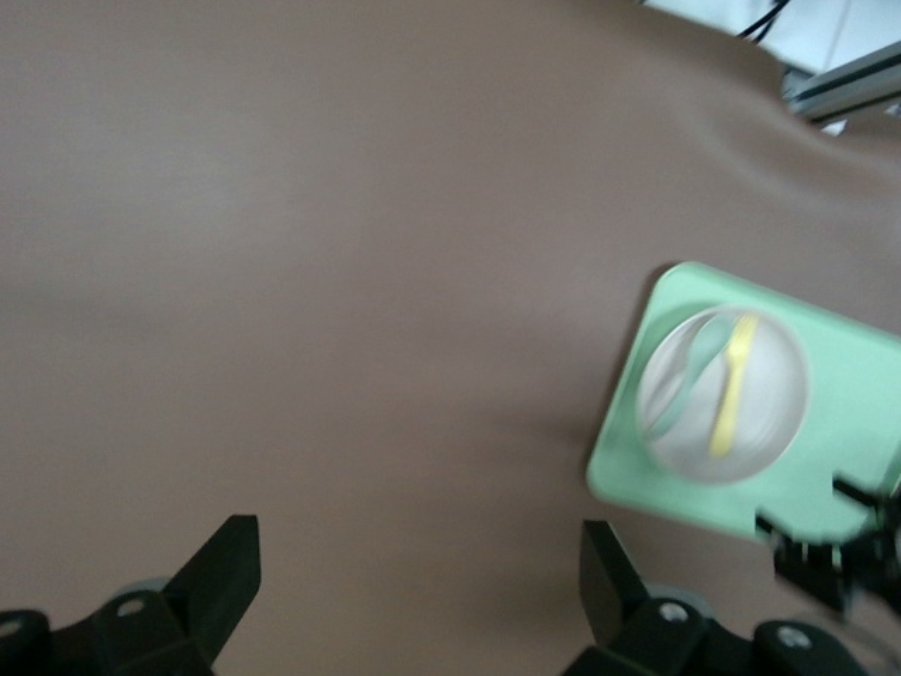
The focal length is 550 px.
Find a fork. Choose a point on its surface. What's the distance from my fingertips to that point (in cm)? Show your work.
Where the fingertips would meet: pixel (420, 550), depth: about 16.4 cm
Fork: pixel (736, 352), depth: about 59.2 cm
Forward = object depth - fingertip depth = 59.2 - 16.4 = 42.8 cm
Right of the fingertips: about 31.8 cm
Down from the fingertips: about -5.3 cm
Straight-line distance = sqrt(forward^2 + right^2 + down^2) = sqrt(42.8^2 + 31.8^2 + (-5.3)^2) = 53.6 cm
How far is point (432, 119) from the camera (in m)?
0.523
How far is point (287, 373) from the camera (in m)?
0.534
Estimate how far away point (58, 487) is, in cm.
51.9
